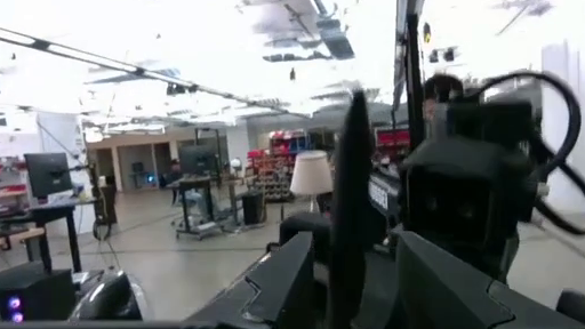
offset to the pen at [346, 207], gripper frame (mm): left 6, up 20 and back 14
